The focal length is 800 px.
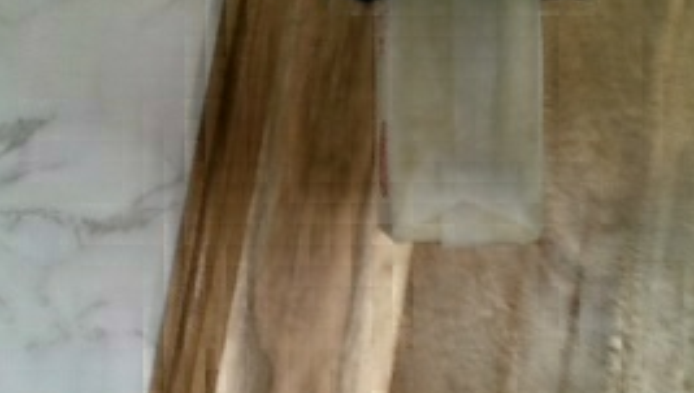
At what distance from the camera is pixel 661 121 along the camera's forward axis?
0.301 meters

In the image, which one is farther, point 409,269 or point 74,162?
point 74,162

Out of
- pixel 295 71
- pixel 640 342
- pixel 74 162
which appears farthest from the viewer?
pixel 74 162

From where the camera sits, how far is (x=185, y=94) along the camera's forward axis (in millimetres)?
336

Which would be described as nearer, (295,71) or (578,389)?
(578,389)

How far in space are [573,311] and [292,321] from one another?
0.103 meters

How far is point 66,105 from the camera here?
1.124 feet

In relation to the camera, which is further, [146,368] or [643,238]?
[146,368]

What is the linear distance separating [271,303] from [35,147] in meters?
0.129

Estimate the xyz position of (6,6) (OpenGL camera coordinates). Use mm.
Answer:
(-152, 85, -350)

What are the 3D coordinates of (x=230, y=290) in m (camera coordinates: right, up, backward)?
(-0.046, -0.037, -0.311)

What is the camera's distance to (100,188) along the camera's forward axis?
1.105ft

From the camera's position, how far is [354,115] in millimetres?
312

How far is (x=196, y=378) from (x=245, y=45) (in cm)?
13.3

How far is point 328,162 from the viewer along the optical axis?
31.1 centimetres

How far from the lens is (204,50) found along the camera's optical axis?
337 mm

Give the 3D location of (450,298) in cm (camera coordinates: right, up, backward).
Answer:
(3.8, -3.8, -30.2)

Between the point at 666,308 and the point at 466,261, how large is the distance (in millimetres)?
71

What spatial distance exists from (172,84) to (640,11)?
0.186 m

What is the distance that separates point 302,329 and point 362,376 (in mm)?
28

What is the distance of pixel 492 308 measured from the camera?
30.0 centimetres

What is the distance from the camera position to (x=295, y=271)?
1.012 ft

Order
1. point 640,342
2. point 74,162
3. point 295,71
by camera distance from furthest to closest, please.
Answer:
point 74,162, point 295,71, point 640,342
